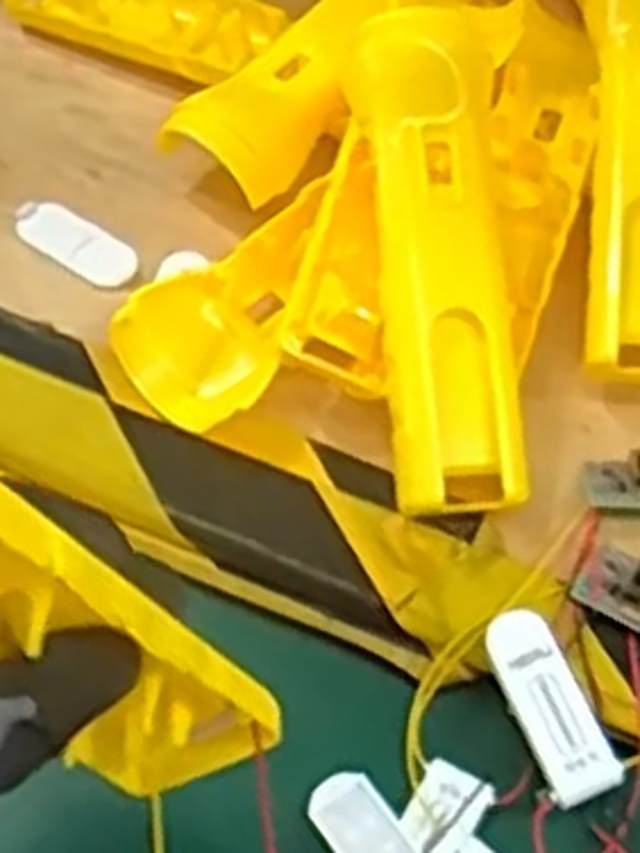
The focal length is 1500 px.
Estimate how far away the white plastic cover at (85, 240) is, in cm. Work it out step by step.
Edges: (18, 208), (132, 278)
Actual size ≈ 4.8 cm
Size in pixels = √((132 − 18)² + (278 − 208)²) = 134 px
Distance from the camera = focal length × actual size / size in pixels = 1500 × 4.8 / 134 = 53.7 cm
